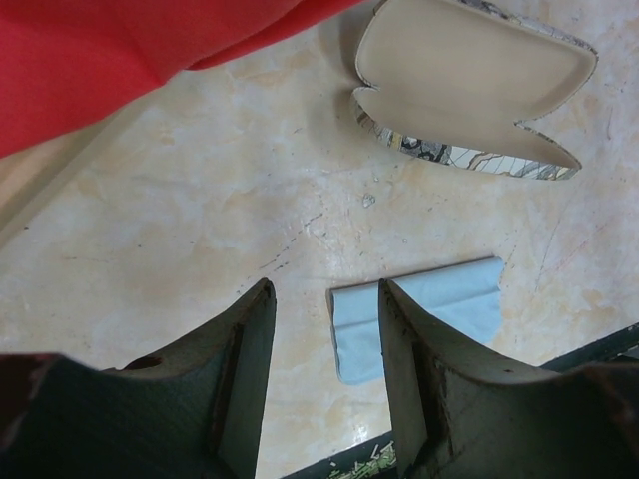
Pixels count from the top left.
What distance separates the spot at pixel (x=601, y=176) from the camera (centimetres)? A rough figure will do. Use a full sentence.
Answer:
The spot at pixel (x=601, y=176) appears at a camera distance of 33 centimetres.
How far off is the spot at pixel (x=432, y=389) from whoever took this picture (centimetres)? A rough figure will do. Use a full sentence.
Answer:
The spot at pixel (x=432, y=389) lies at roughly 7 centimetres from the camera.
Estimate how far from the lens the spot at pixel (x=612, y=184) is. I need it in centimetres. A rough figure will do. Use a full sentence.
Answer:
From the lens, the spot at pixel (x=612, y=184) is about 33 centimetres away.
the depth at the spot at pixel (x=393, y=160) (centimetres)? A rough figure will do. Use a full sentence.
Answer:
The spot at pixel (x=393, y=160) has a depth from the camera of 25 centimetres.
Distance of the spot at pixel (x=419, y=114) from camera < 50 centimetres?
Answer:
Yes
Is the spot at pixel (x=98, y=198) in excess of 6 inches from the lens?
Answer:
Yes
